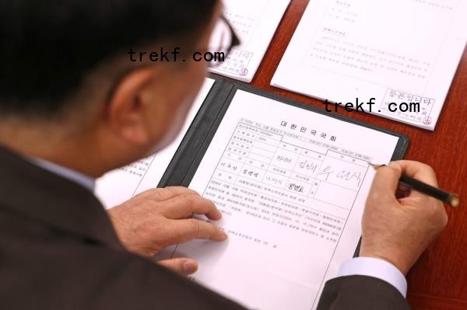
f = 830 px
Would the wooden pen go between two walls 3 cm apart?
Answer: Yes
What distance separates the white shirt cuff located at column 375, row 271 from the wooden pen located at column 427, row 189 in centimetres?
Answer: 11.6
